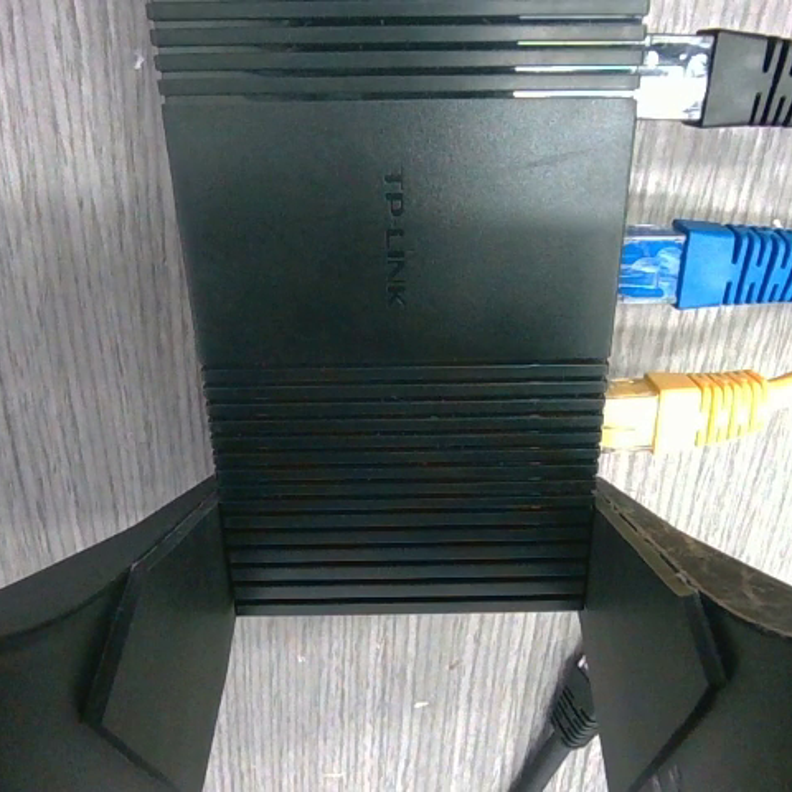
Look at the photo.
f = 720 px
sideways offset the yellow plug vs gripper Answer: My estimate is 49 millimetres right.
